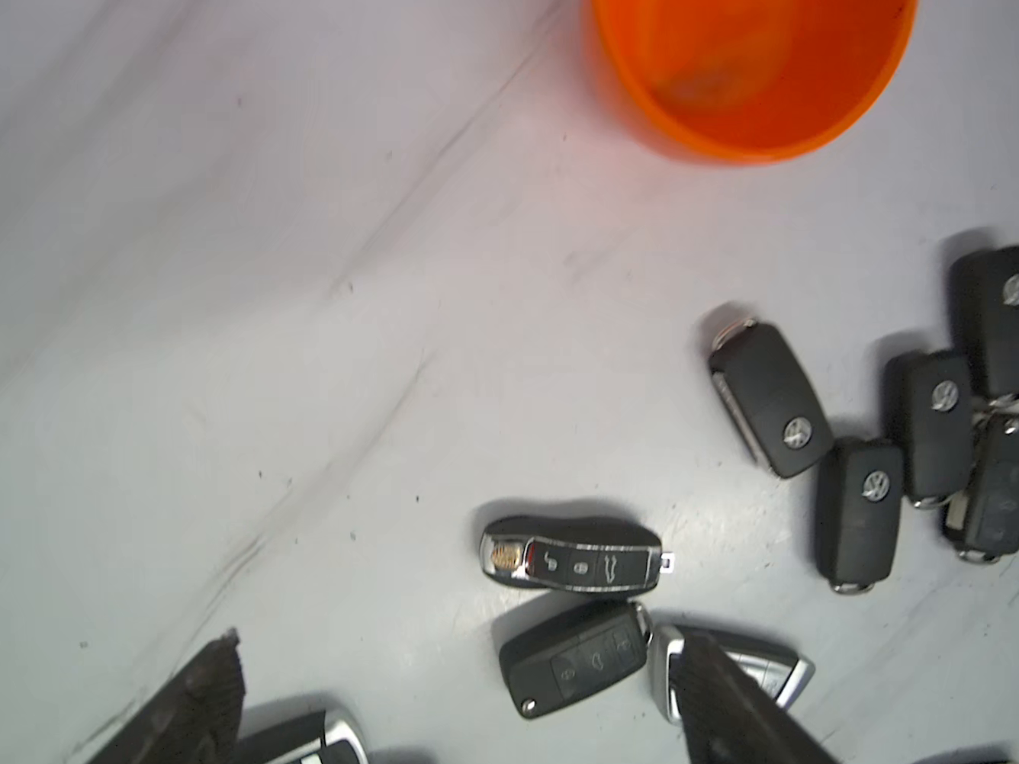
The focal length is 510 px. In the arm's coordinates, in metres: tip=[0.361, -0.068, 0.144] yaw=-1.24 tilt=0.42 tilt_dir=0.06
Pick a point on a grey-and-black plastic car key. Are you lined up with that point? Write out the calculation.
Grey-and-black plastic car key: pixel (758, 377)
Spot straight below the gripper: (410, 472)
Gap right in the image ≈ 0.146 m
Gap up in the image ≈ 0.039 m
Image right, in the arm's axes = (cos(yaw), sin(yaw)) = (cos(-1.24), sin(-1.24)) = (0.325, -0.946)
Image up, in the arm's axes = (-sin(yaw), cos(yaw)) = (0.946, 0.325)
Move = gap right * image right + gap up * image up = 0.146 * (0.325, -0.946) + 0.039 * (0.946, 0.325) = (0.084, -0.125) m
New position = tip + move = (0.361, -0.068) + (0.084, -0.125) = (0.445, -0.193) m
Length of the move = sqrt(0.084^2 + (-0.125)^2) = 0.151 m
Lined up (within 0.02 m)? 0.151 >= 0.02, so no
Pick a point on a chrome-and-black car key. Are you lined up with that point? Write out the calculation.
Chrome-and-black car key: pixel (987, 517)
Spot straight below the gripper: (410, 472)
Gap right in the image ≈ 0.264 m
Gap up in the image ≈ -0.024 m
Image right, in the arm's axes = (cos(yaw), sin(yaw)) = (cos(-1.24), sin(-1.24)) = (0.325, -0.946)
Image up, in the arm's axes = (-sin(yaw), cos(yaw)) = (0.946, 0.325)
Move = gap right * image right + gap up * image up = 0.264 * (0.325, -0.946) + (-0.024) * (0.946, 0.325) = (0.063, -0.258) m
New position = tip + move = (0.361, -0.068) + (0.063, -0.258) = (0.424, -0.326) m
Length of the move = sqrt(0.063^2 + (-0.258)^2) = 0.266 m
Lined up (within 0.02 m)? 0.266 >= 0.02, so no
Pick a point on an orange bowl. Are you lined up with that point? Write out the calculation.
Orange bowl: pixel (748, 12)
Spot straight below the gripper: (410, 472)
Gap right in the image ≈ 0.132 m
Gap up in the image ≈ 0.172 m
Image right, in the arm's axes = (cos(yaw), sin(yaw)) = (cos(-1.24), sin(-1.24)) = (0.325, -0.946)
Image up, in the arm's axes = (-sin(yaw), cos(yaw)) = (0.946, 0.325)
Move = gap right * image right + gap up * image up = 0.132 * (0.325, -0.946) + 0.172 * (0.946, 0.325) = (0.206, -0.069) m
New position = tip + move = (0.361, -0.068) + (0.206, -0.069) = (0.567, -0.137) m
Length of the move = sqrt(0.206^2 + (-0.069)^2) = 0.217 m
Lined up (within 0.02 m)? 0.217 >= 0.02, so no
